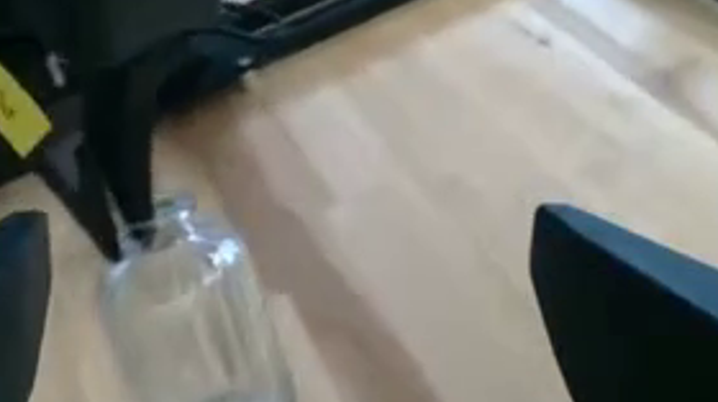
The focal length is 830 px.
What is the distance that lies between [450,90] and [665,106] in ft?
0.450

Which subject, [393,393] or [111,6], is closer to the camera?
[111,6]

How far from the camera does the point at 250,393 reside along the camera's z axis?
0.309 meters

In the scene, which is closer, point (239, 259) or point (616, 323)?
point (616, 323)

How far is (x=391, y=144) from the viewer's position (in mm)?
582

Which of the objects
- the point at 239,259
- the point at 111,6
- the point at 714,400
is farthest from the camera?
the point at 239,259

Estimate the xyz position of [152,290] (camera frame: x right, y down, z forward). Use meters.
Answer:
(-0.072, 0.031, 0.288)

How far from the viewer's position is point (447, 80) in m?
0.618

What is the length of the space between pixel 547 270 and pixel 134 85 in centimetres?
18.7

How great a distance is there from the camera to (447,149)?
568 millimetres

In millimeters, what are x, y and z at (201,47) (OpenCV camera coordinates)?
(-127, -123, 651)

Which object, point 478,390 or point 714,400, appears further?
point 478,390

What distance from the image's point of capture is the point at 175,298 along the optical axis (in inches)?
11.31

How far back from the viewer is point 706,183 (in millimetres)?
510

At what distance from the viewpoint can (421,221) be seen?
0.529 metres

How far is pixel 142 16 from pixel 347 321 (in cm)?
30.5

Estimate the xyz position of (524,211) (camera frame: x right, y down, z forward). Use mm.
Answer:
(95, 4, 520)

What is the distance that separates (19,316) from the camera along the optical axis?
0.292 ft

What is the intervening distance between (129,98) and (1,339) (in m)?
0.191

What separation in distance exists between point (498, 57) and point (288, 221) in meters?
0.202

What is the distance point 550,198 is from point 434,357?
0.418 feet

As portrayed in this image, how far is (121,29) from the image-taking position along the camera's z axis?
208 mm

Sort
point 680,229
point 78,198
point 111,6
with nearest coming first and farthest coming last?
point 111,6, point 78,198, point 680,229
